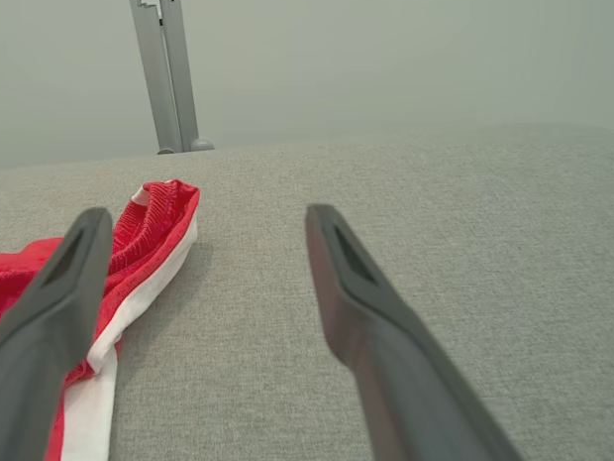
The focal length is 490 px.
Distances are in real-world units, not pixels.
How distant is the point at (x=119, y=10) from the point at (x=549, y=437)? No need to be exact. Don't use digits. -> sixty-eight centimetres
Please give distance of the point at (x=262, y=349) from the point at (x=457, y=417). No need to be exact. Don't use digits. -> twenty-one centimetres
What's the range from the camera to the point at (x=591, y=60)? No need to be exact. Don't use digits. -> seventy-nine centimetres
